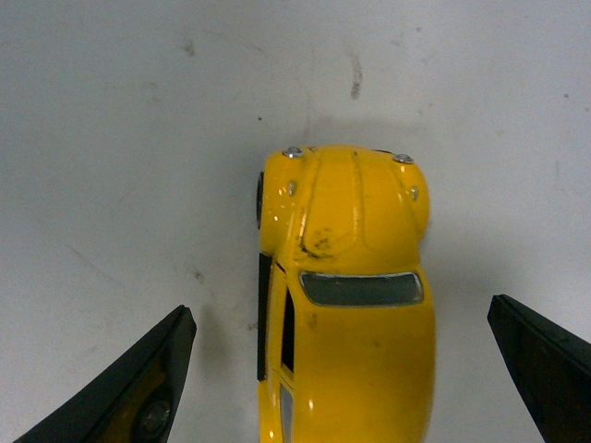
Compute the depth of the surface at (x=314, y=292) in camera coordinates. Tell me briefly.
Maybe 0.082 meters.
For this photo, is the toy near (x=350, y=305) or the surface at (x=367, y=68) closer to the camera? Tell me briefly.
The toy near (x=350, y=305), I think.
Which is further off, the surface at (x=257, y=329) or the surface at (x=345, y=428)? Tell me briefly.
The surface at (x=257, y=329) is further away.
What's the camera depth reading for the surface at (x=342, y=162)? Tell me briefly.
Roughly 0.091 meters from the viewpoint.
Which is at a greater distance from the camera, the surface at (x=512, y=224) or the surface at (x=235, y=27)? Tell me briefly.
The surface at (x=512, y=224) is more distant.
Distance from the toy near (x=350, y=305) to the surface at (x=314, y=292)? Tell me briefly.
Looks like 0.008 meters.
